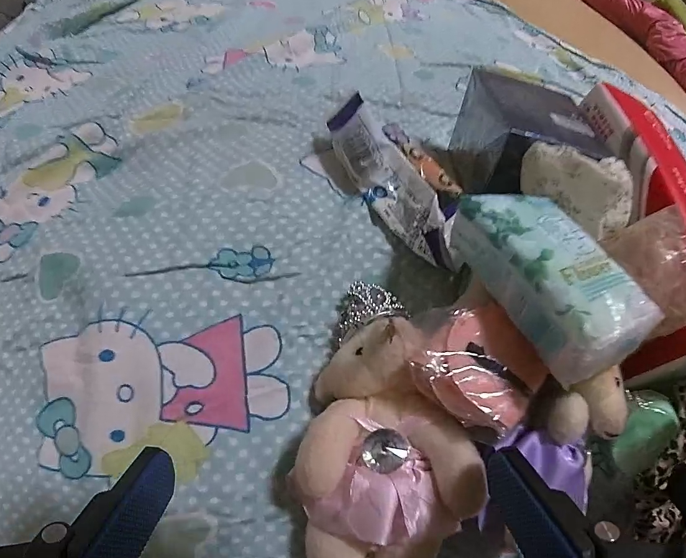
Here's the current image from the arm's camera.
For the cartoon-cat blanket at (102,230) and the pink-dress teddy at (388,466), which is farther from the camera?
The more distant is the cartoon-cat blanket.
How much distance separates the camera from the white squeeze tube at (369,155)? No need to be exact.
0.19 m, roughly.
The pale green tissue pack at (549,292) — depth? No need to be exact.
Depth: 0.11 m.
quick q: point (475,61) under 0.23 m from the cam? (yes/no)
no
Depth of point (81,522) from the viewer? No need to be exact.
I'd say 0.06 m.
